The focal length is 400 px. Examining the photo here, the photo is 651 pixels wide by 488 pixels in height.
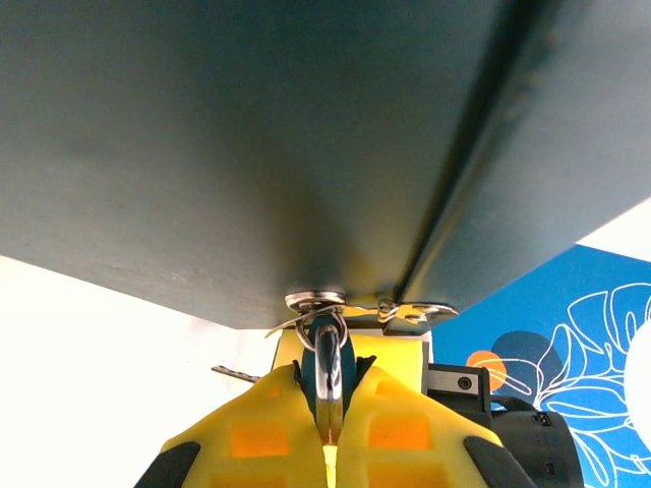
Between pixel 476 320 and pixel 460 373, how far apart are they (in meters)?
0.471

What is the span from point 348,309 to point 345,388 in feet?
0.065

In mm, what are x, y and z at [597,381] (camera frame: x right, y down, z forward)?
(399, 203, 581)

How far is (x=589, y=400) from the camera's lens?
0.579 metres

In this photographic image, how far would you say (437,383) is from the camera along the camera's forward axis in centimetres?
18.3

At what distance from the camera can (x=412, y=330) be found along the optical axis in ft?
0.375

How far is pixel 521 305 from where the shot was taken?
61.5 cm

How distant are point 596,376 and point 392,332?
62.4 centimetres

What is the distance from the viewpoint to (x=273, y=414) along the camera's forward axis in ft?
0.234

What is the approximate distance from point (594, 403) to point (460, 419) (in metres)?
0.660

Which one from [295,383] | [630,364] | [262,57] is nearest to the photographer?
[262,57]

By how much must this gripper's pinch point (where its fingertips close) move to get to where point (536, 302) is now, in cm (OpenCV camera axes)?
(32.3, 5.6, 51.9)

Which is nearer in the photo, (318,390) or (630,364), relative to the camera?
(318,390)

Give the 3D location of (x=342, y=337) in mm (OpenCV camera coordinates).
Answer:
(3, 20, 84)

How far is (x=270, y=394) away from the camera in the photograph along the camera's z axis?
0.254 feet

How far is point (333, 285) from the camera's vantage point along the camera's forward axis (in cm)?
8.1

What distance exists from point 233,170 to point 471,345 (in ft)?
2.101

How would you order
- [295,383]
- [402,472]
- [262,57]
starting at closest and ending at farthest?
[262,57] < [402,472] < [295,383]

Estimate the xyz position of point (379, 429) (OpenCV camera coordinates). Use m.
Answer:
(0.009, 0.031, 0.066)

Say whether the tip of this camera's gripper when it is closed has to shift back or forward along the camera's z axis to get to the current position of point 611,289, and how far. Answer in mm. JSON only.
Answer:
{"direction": "forward", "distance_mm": 506}

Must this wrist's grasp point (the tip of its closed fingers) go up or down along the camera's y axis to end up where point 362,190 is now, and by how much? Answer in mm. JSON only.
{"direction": "up", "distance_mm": 41}

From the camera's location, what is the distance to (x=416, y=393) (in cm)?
7.7

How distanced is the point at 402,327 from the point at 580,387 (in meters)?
0.620

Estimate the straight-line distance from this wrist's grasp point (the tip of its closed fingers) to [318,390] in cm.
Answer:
1.9

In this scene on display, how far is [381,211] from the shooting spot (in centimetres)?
5.3

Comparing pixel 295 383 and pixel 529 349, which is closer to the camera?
pixel 295 383
